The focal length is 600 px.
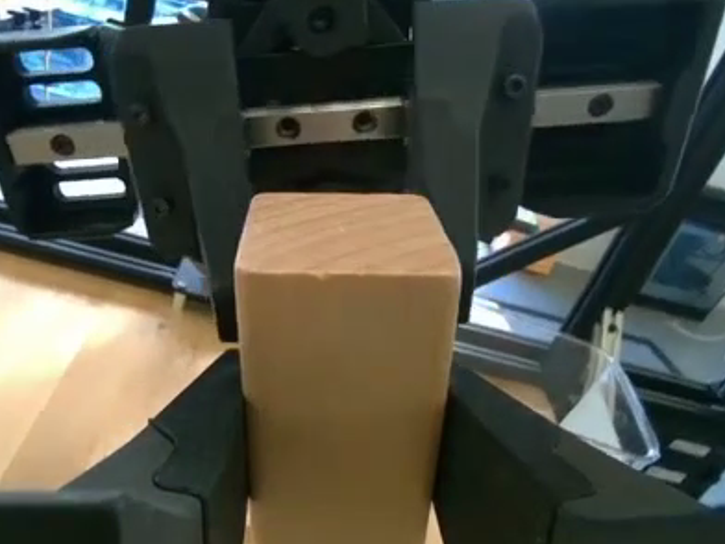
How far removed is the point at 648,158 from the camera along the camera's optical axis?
19.0 cm

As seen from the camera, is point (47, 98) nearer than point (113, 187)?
Yes

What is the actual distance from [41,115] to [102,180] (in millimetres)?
26

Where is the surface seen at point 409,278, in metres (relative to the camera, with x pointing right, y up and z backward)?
(0.006, -0.001, -0.079)

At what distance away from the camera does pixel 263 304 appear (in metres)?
0.078

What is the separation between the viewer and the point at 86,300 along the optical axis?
0.547 metres

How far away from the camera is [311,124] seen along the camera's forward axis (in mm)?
157

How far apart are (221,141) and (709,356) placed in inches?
138.93

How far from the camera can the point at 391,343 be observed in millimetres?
82

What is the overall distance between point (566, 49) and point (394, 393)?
12.9 cm

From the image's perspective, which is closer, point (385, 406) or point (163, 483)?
point (163, 483)

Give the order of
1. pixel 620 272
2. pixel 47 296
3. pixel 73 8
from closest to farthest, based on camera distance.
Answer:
1. pixel 47 296
2. pixel 620 272
3. pixel 73 8

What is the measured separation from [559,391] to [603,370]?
79mm

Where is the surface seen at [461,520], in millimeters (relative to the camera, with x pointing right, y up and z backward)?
(14, -35, -86)

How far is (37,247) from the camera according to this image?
1.874 feet

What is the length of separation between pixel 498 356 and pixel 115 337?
0.409 metres

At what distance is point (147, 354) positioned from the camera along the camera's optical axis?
0.512 m

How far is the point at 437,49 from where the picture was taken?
14.2 centimetres

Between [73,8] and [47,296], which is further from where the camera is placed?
[73,8]

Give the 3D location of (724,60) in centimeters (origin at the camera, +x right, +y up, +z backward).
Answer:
(29.8, 17.7, -53.8)

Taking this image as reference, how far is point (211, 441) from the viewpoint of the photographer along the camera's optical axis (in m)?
0.069

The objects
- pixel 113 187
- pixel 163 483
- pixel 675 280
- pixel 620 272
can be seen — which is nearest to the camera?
pixel 163 483
